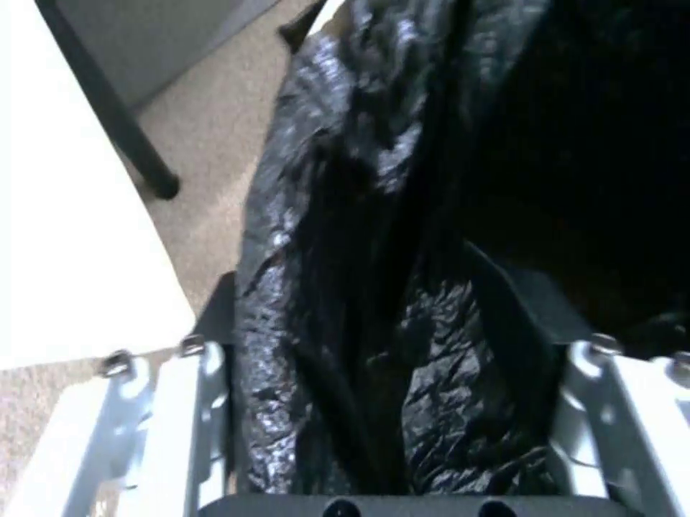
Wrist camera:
Prompt: Say the depth of the surface at x=184, y=174. I need it in meters.
Response: 0.415 m

Prompt: Compared with the surface at x=221, y=187, is the surface at x=135, y=34 closer to the camera?
Response: no

Prompt: Please report the distance between the lens and the surface at x=213, y=138. I need it in meters.
Response: 0.424 m

Prompt: how far apart the surface at x=235, y=109 and the surface at x=184, y=174
I need it in meters.
Response: 0.087 m

Prompt: distance the surface at x=207, y=228 and the surface at x=135, y=34
I need it in meters.
Response: 0.255 m

Prompt: Quick sanity check: the surface at x=235, y=109 more than 0.99 m out from the camera?
Response: no

